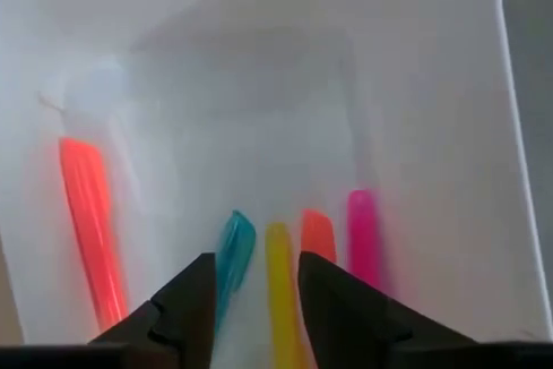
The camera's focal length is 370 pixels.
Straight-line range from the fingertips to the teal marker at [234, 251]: 4.4 centimeters.
